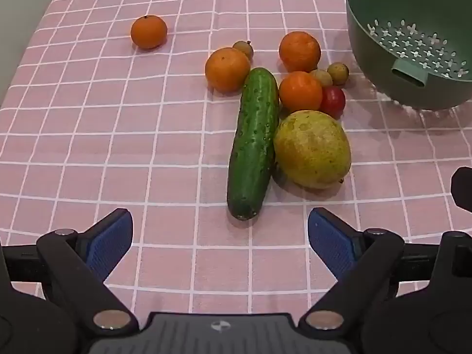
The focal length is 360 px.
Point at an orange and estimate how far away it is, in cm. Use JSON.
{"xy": [300, 48], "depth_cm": 36.6}
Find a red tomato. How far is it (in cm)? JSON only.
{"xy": [334, 92], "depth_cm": 34.5}
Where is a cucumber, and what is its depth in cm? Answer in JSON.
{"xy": [251, 162], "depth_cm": 29.6}
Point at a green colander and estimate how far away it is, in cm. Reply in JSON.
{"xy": [429, 46], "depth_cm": 40.7}
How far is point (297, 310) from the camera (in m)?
0.254
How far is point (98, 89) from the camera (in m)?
0.407
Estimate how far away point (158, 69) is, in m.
0.415
